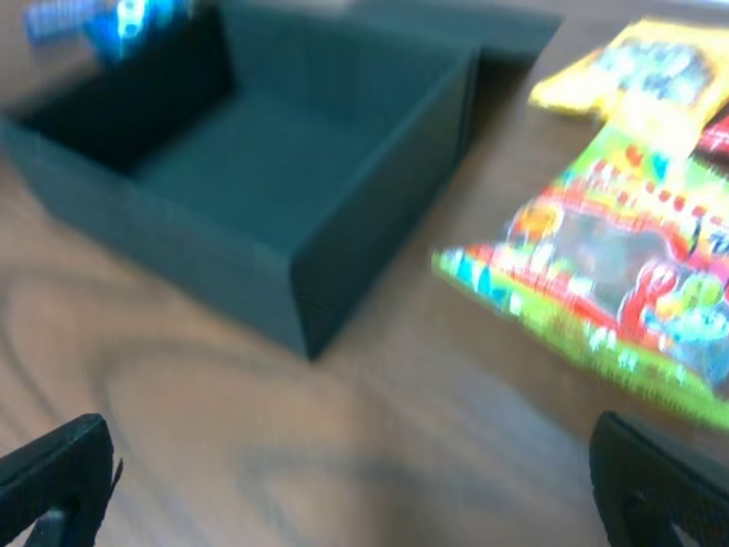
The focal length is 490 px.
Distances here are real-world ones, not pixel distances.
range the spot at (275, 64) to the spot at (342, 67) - 58 millimeters
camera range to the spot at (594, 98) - 343 millimeters
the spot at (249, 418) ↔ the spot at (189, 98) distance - 244 millimeters
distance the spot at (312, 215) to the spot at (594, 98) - 212 millimeters
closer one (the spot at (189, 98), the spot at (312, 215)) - the spot at (312, 215)
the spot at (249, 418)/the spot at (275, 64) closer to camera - the spot at (249, 418)
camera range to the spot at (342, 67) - 324 millimeters
